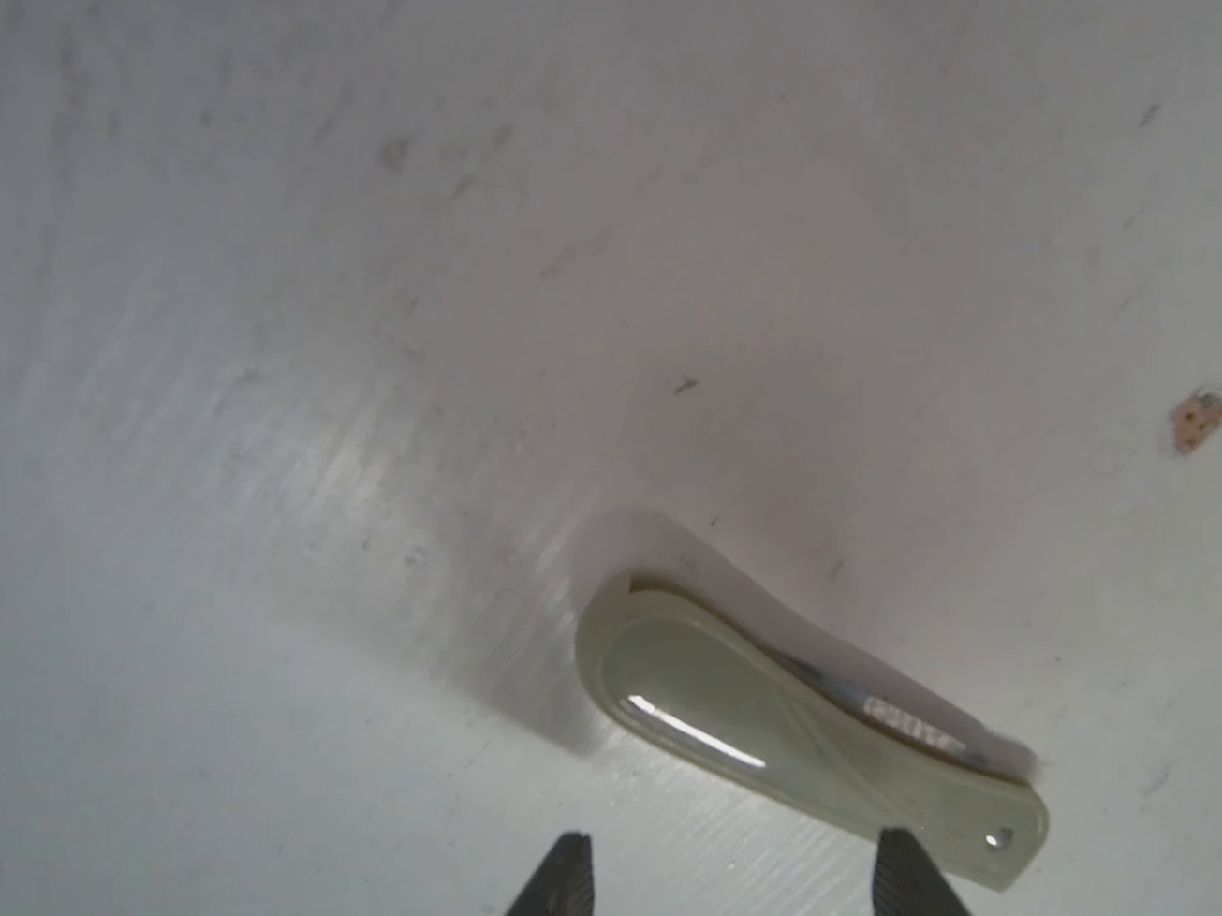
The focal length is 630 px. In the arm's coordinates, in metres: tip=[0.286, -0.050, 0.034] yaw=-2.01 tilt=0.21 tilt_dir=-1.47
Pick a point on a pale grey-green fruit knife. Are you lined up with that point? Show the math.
Pale grey-green fruit knife: pixel (782, 714)
Going straight down, the gripper lands at: (667, 750)
Error right in the picture ≈ 0.019 m
Error up in the picture ≈ 0.010 m
Picture right, in the arm's axes = (cos(yaw), sin(yaw)) = (cos(-2.01), sin(-2.01)) = (-0.425, -0.905)
Picture up, in the arm's axes = (-sin(yaw), cos(yaw)) = (0.905, -0.425)
Move = error right × picture right + error up × picture up = 0.019 × (-0.425, -0.905) + 0.010 × (0.905, -0.425) = (0.001, -0.021) m
Target = tip + move = (0.286, -0.050) + (0.001, -0.021) = (0.287, -0.071) m
Length of the move = √(0.001² + (-0.021)²) = 0.021 m
Lined up (within 0.02 m)? 0.021 ≥ 0.02, so no
